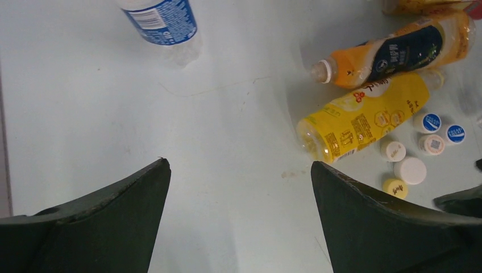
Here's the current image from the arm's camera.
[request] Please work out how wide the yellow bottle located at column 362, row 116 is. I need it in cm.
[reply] 7 centimeters
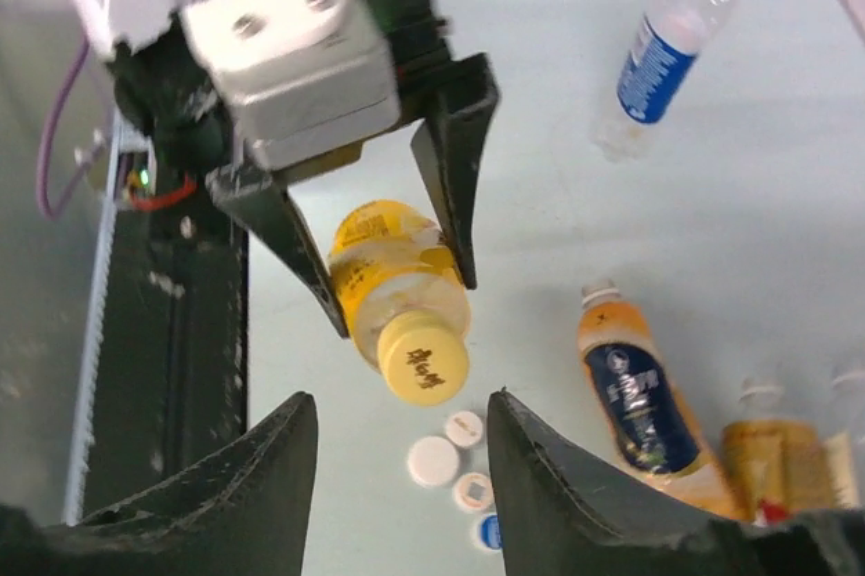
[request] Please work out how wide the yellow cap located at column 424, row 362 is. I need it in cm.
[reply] 3 centimeters
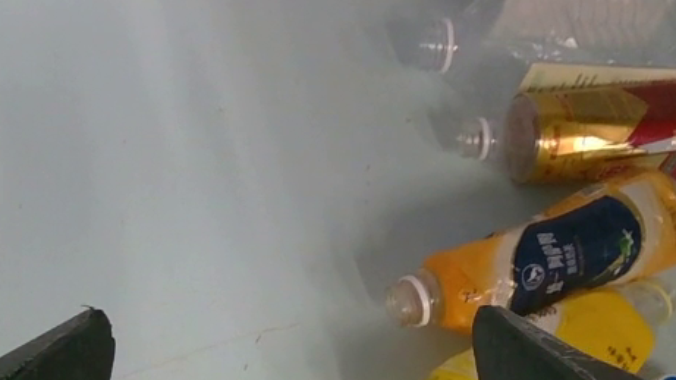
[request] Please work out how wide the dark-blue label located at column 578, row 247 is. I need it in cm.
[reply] 5 centimeters
